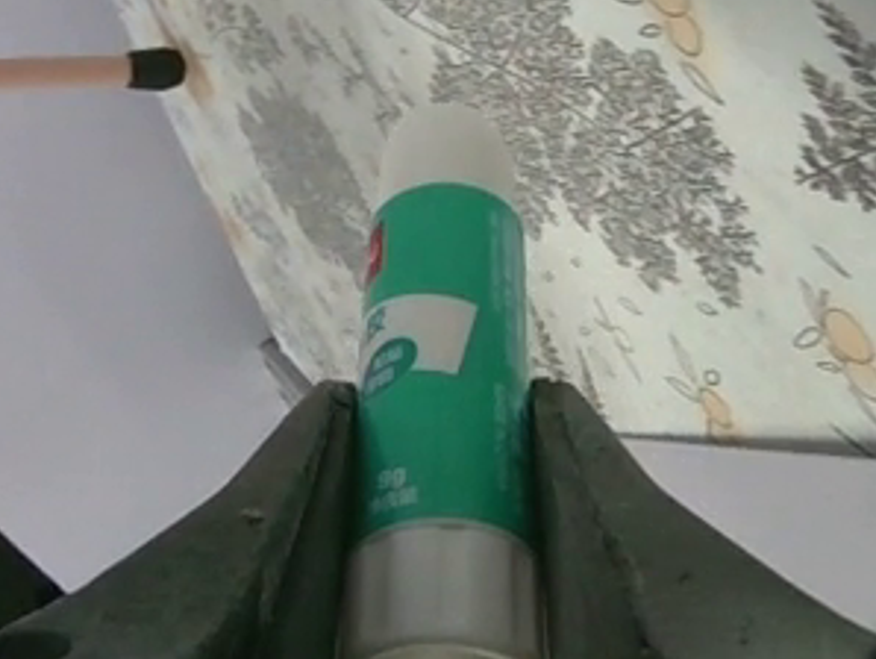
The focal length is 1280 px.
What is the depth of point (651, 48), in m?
0.204
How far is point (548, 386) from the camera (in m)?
0.139
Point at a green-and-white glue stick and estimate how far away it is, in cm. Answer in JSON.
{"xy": [445, 622], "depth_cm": 11.2}
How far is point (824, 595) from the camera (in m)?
0.245
